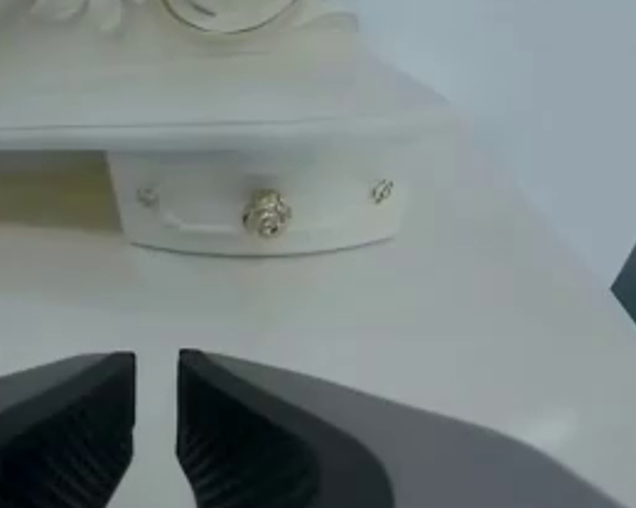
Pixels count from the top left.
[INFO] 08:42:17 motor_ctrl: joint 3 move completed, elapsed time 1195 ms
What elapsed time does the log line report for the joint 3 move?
The log line reports an elapsed time of 1195 ms.
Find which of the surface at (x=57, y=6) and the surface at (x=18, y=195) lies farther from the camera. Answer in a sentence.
That's the surface at (x=18, y=195).
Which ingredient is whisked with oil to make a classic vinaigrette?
Vinegar
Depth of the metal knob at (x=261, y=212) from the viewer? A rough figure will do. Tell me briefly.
Around 0.21 metres.
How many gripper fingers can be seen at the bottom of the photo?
There are two gripper fingers.
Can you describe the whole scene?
A white piece of furniture with a smooth top fills most of the view, and a small drawer with a decorative metallic knob sits beneath a ledge. To the left of the drawer is an opening with a yellowish tint. Dark gripper fingers reach in from the bottom, and a pale, plain area is at the upper right.
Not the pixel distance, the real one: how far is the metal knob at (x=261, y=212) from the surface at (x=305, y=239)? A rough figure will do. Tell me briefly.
Around 0.04 metres.
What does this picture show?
It shows a close view of a white piece of furniture with a small drawer and an ornate knob, with two dark gripper fingers in the foreground.
